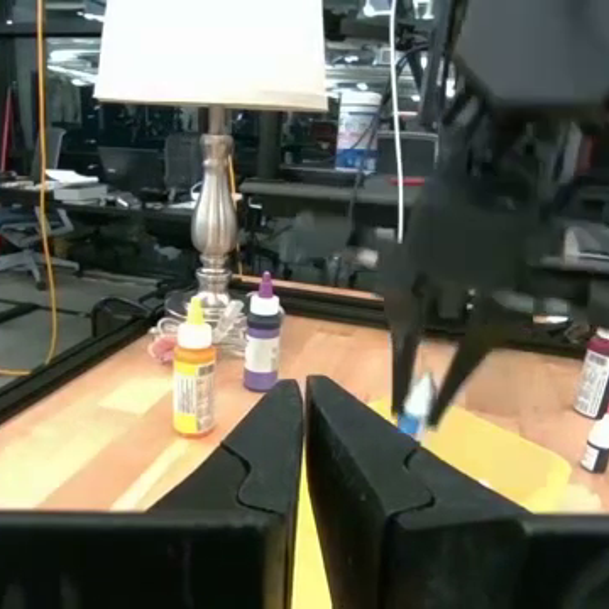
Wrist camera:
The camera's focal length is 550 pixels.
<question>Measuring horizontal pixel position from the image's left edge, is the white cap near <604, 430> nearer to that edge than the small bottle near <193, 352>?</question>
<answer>No</answer>
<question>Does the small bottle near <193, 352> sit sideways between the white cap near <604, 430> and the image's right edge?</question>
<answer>No</answer>
